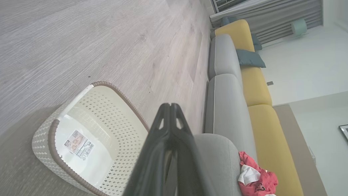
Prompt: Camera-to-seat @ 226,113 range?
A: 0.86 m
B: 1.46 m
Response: B

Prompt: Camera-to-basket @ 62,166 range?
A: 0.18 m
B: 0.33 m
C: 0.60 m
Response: B

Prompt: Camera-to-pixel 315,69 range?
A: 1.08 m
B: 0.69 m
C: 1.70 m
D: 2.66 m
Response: D

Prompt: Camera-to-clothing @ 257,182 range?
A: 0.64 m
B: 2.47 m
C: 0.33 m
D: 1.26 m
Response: A

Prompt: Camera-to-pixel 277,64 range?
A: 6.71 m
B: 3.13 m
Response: B

